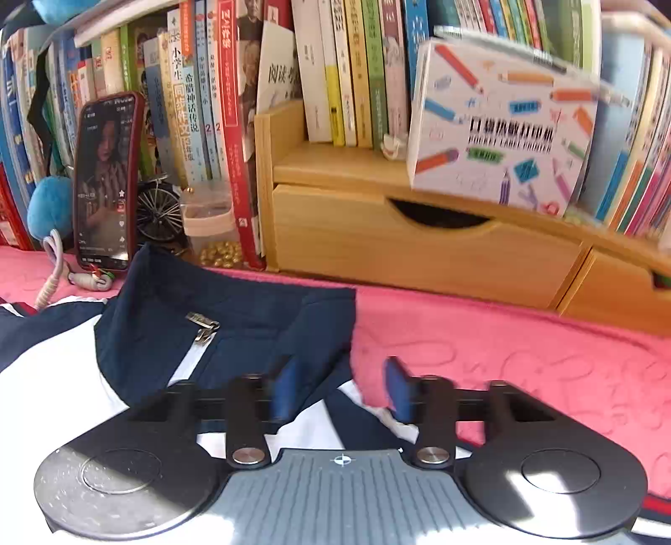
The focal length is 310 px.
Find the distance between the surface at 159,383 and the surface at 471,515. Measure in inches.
roughly 7.2 inches
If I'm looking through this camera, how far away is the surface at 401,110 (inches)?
Depth: 8.4 inches.
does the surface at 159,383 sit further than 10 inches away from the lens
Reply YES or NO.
NO.
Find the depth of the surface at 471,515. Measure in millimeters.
Depth: 42 millimeters.
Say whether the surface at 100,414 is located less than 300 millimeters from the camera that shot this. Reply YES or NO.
YES.
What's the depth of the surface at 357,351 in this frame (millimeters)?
202 millimeters.
